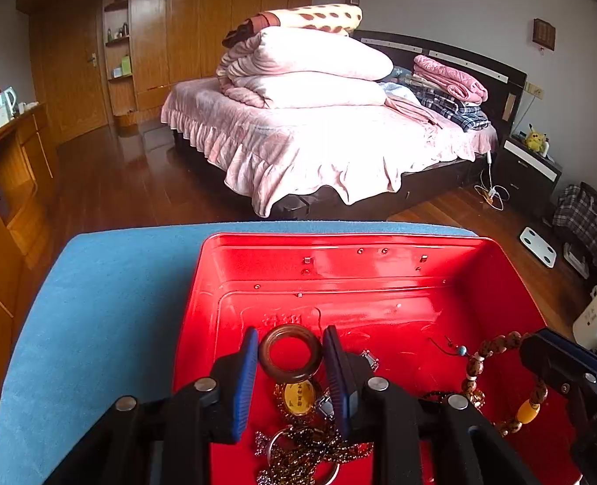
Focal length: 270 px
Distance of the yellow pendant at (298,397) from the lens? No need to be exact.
It's 15 cm away.
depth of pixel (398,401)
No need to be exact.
6 cm, roughly.
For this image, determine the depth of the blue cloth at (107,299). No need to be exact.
20 cm from the camera.
